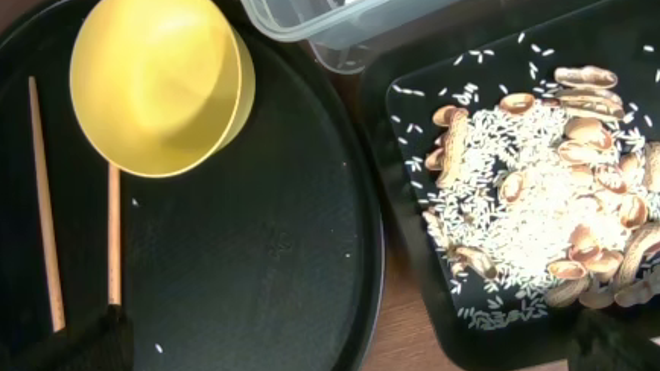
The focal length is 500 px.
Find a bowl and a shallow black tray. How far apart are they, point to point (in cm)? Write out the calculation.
Bowl: pixel (161, 70), depth ~ 34.2 cm
Shallow black tray: pixel (253, 239), depth ~ 33.6 cm
Gap across the image ~ 13.3 cm
Depth gap = 34.2 - 33.6 = 0.6 cm
Total distance = sqrt(gap across the image**2 + depth gap**2) = sqrt(13.3**2 + 0.6**2) = 13.3 cm
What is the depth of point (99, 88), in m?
0.330
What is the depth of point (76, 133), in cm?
37.0
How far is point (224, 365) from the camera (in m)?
0.345
